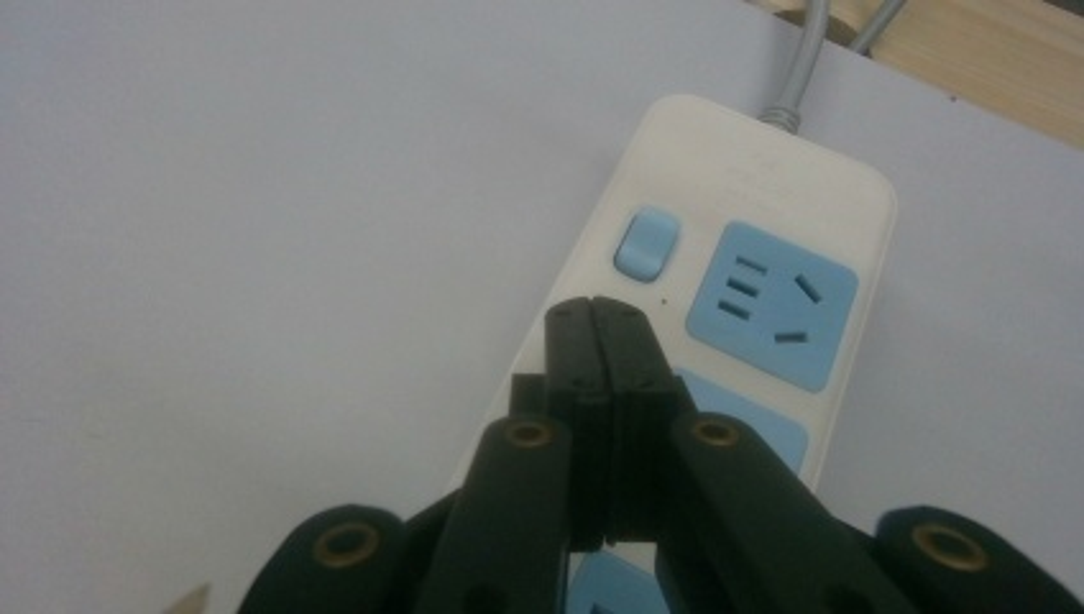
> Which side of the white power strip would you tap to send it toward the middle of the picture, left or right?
right
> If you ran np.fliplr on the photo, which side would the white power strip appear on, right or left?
left
